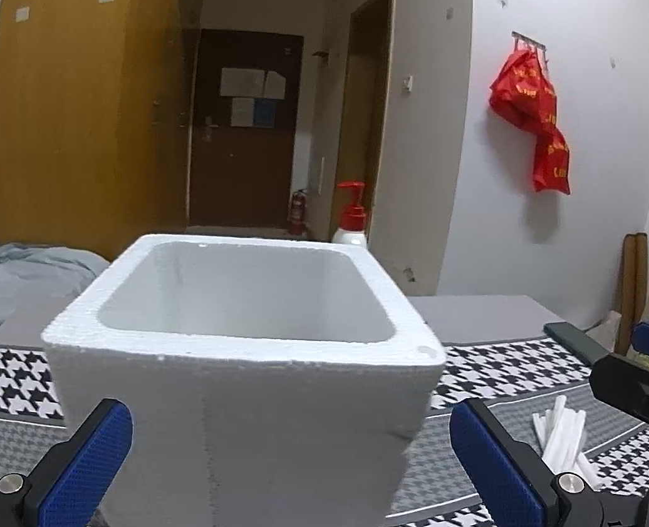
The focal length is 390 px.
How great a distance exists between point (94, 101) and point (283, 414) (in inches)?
54.77

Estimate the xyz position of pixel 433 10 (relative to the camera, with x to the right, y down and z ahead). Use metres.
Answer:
(0.536, -1.187, 1.479)

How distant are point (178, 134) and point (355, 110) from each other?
136.2cm

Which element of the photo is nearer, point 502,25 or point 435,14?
point 502,25

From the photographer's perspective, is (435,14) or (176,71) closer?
(435,14)

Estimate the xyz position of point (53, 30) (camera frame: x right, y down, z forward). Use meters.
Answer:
(-0.953, -0.883, 0.956)

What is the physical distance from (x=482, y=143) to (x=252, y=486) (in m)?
1.515

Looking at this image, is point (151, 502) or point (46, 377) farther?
point (46, 377)

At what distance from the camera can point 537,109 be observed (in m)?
1.264

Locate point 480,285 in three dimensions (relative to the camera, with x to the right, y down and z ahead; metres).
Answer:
(0.692, 0.090, 1.607)

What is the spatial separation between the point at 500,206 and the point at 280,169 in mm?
2712

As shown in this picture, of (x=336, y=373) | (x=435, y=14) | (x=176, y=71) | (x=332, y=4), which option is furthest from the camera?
(x=332, y=4)

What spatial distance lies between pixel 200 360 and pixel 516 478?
4.49 inches

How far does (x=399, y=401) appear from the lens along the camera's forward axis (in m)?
0.157

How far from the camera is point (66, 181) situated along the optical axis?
116.5 centimetres

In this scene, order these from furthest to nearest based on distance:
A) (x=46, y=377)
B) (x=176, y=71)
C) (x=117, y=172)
(x=176, y=71) → (x=117, y=172) → (x=46, y=377)

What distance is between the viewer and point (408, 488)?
0.266 metres

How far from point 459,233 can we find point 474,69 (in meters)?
0.669

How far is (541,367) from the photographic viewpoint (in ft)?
1.527

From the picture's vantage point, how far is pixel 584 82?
1.406 metres

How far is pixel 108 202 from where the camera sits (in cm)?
124.0

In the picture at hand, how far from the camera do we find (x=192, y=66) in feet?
10.084

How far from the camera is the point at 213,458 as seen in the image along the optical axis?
0.155 meters
